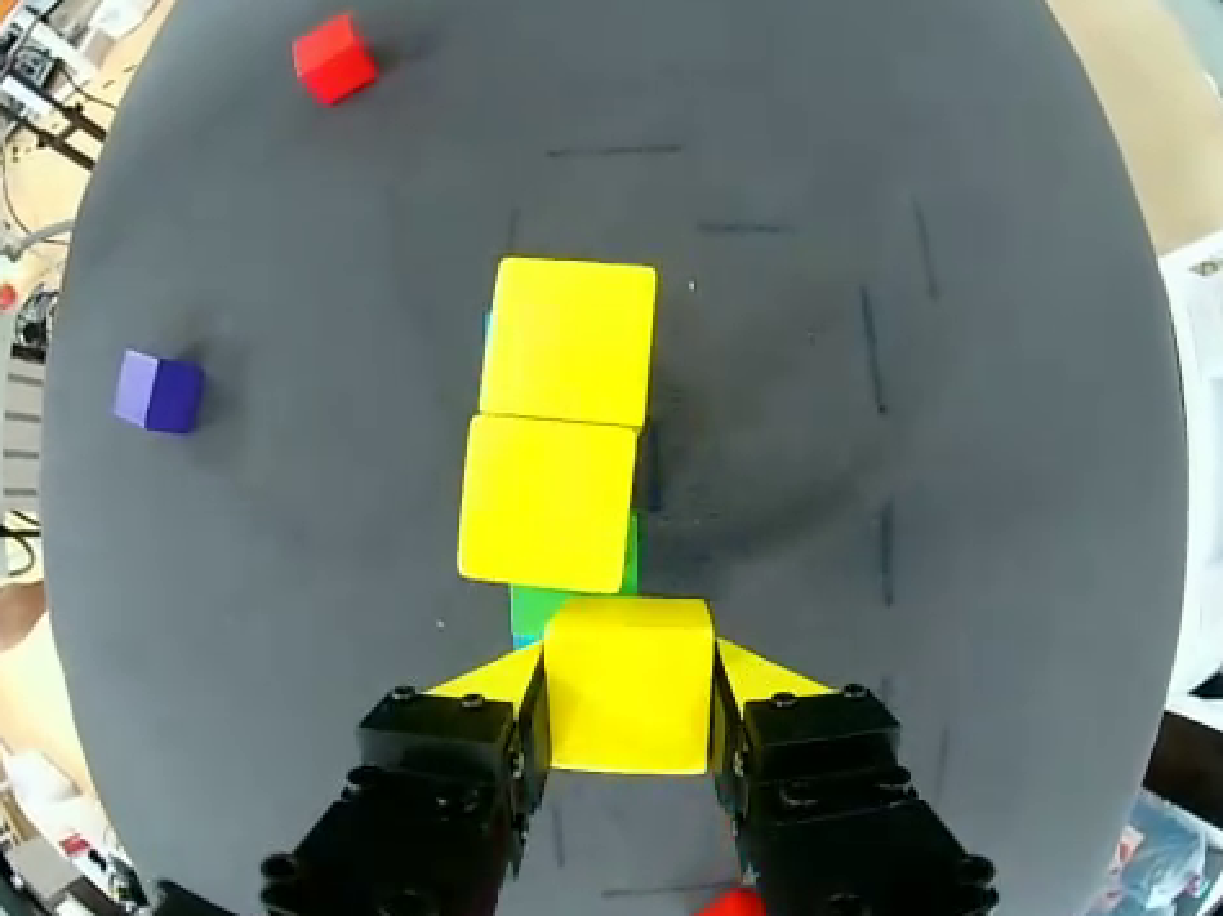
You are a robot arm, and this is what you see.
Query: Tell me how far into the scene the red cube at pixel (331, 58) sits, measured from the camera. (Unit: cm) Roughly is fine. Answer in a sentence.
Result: The red cube at pixel (331, 58) sits 16 cm from the camera.
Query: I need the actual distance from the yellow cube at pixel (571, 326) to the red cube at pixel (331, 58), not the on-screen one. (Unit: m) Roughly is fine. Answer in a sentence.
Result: The actual distance between the yellow cube at pixel (571, 326) and the red cube at pixel (331, 58) is close to 0.21 m.
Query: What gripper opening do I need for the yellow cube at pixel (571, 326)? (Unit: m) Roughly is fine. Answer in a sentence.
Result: For the yellow cube at pixel (571, 326), the width is 0.03 m.
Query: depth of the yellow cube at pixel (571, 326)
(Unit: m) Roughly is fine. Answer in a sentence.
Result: The yellow cube at pixel (571, 326) appears at a camera distance of 0.10 m.
